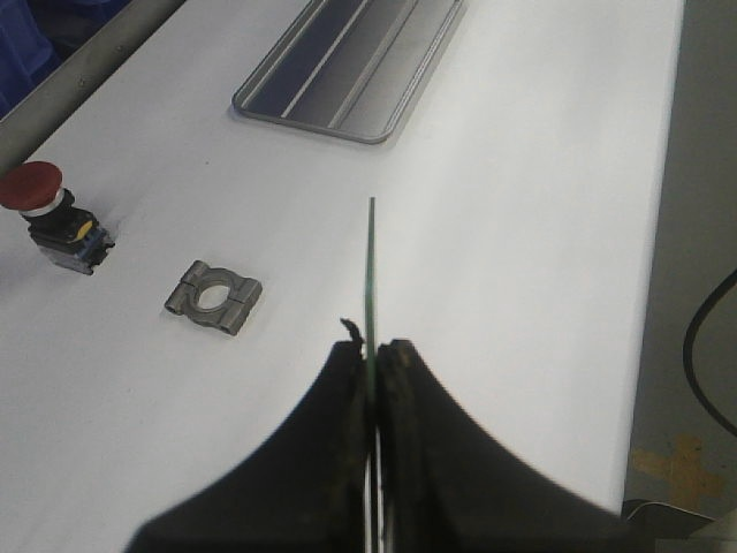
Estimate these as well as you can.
Given point x=217, y=408 and point x=560, y=114, the farther one from the lens is point x=560, y=114.
The depth of point x=12, y=232 is 42.6 centimetres.
The actual distance between point x=431, y=108 and point x=302, y=228 is close to 15.7 centimetres.
